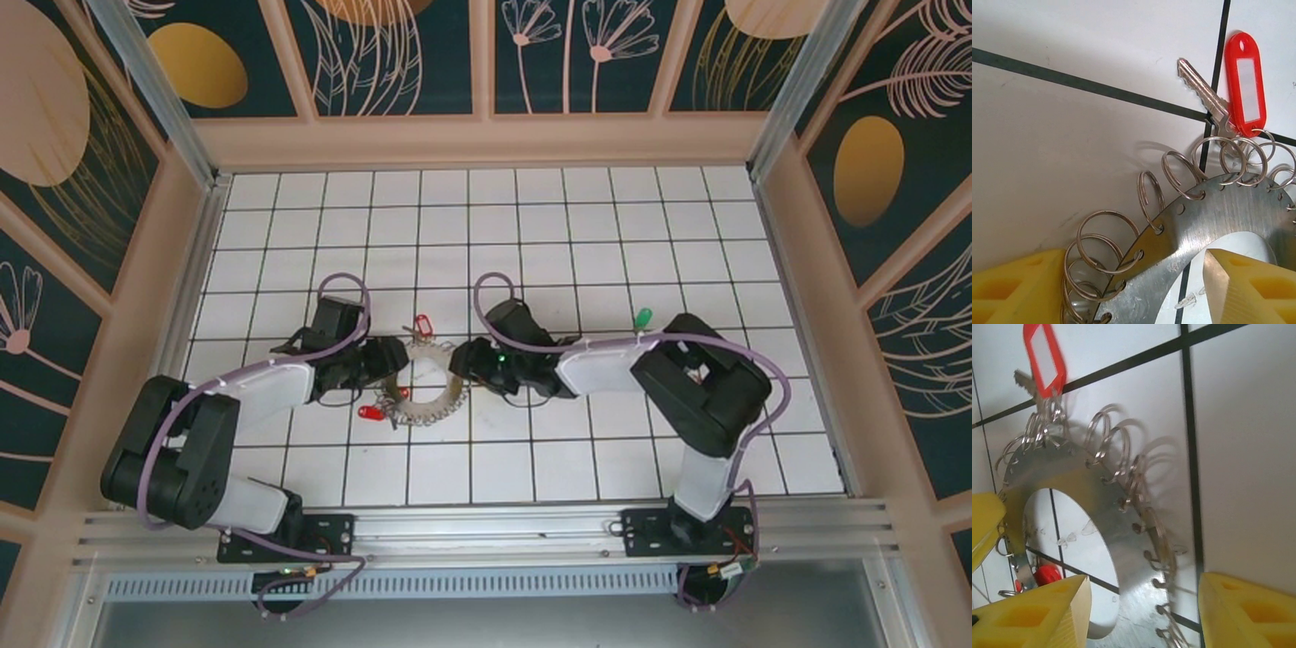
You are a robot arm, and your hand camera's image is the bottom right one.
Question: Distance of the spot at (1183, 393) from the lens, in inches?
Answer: approximately 3.4 inches

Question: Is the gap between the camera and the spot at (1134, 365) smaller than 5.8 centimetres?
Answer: no

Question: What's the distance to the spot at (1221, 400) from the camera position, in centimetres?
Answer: approximately 7.7 centimetres

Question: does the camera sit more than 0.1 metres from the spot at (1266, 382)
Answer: no

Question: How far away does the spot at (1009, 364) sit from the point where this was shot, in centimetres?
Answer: approximately 16.9 centimetres

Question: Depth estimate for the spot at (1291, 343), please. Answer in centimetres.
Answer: approximately 6.3 centimetres

